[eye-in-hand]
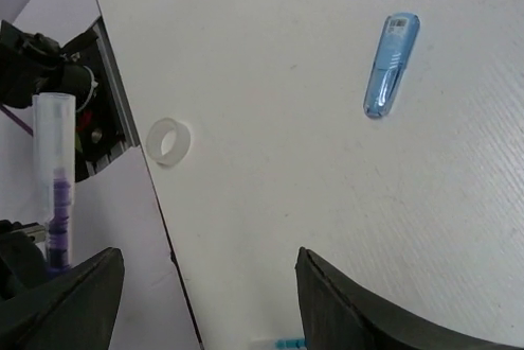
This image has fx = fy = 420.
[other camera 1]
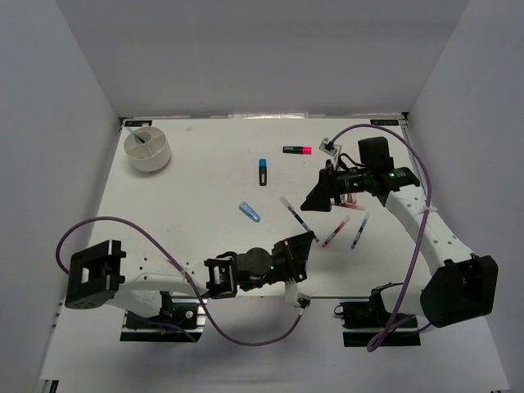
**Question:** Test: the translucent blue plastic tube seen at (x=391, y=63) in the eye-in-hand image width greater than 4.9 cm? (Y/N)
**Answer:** N

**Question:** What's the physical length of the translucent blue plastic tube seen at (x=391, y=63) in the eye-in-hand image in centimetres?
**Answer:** Measured end to end, the translucent blue plastic tube seen at (x=391, y=63) in the eye-in-hand image is approximately 8.6 cm.

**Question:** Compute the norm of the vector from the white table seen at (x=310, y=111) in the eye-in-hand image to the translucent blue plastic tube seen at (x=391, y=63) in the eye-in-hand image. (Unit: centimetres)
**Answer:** distance from the white table seen at (x=310, y=111) in the eye-in-hand image to the translucent blue plastic tube seen at (x=391, y=63) in the eye-in-hand image is roughly 7.9 cm

